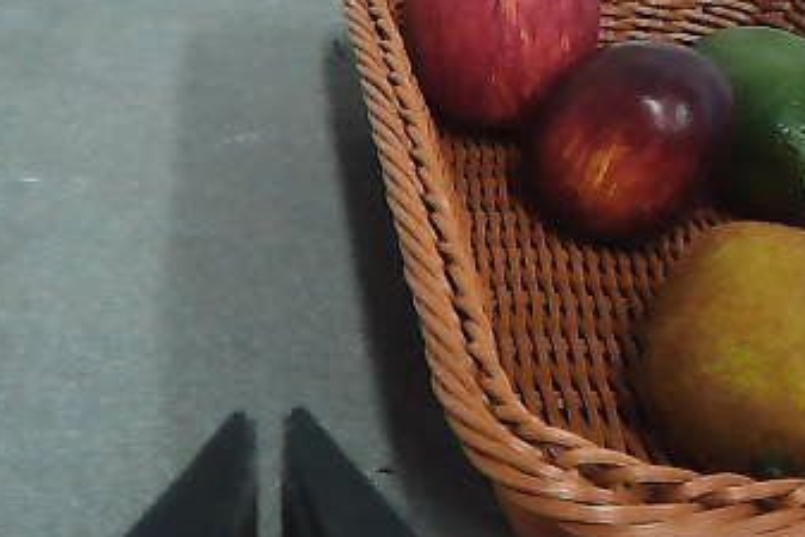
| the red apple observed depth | 365 millimetres |
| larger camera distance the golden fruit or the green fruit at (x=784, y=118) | the green fruit |
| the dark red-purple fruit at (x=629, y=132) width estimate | 56 millimetres |
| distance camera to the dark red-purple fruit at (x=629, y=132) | 324 millimetres |
